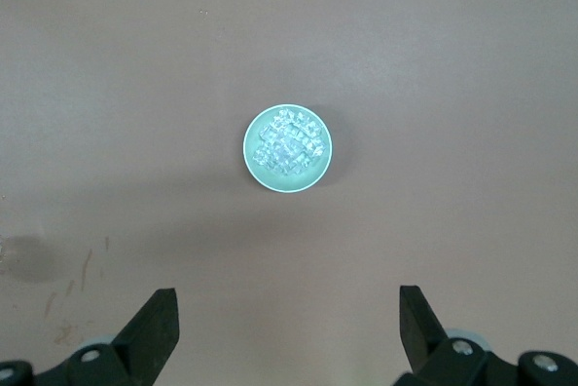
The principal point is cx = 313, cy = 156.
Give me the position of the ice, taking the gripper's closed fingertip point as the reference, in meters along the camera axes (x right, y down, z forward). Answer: [-0.035, -0.074, 0.429]
